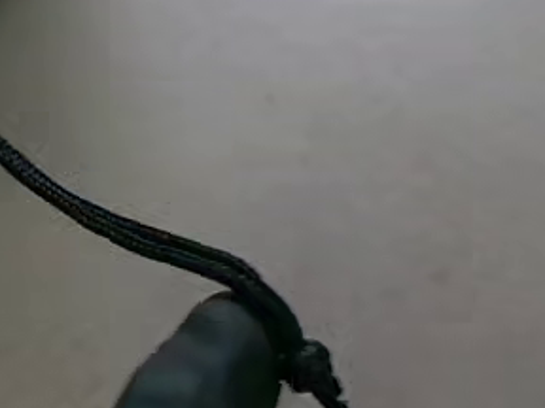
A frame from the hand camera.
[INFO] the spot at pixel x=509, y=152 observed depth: 0.15 meters
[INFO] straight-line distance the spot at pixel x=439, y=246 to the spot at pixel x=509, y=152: 0.03 meters
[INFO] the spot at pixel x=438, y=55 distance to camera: 0.17 meters
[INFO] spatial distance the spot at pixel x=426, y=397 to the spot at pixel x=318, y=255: 0.03 meters
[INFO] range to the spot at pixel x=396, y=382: 0.12 meters
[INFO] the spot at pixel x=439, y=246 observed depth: 0.14 meters
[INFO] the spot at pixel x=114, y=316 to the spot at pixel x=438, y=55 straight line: 0.09 meters
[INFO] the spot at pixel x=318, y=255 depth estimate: 0.14 meters
